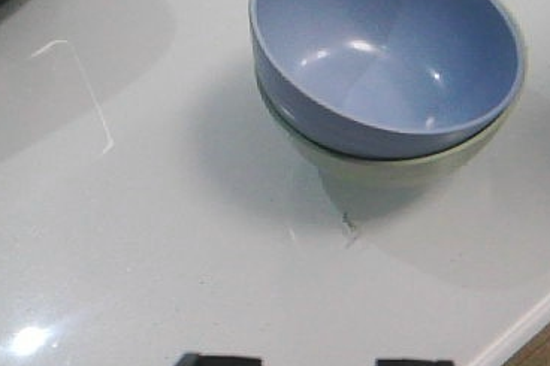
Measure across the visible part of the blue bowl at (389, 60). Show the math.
True size: about 13.3 cm
Edges: (253, 50), (522, 50)
Apparent size = 522 - 253 = 269 px
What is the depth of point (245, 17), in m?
0.465
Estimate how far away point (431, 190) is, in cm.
39.4
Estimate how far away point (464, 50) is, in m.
0.396
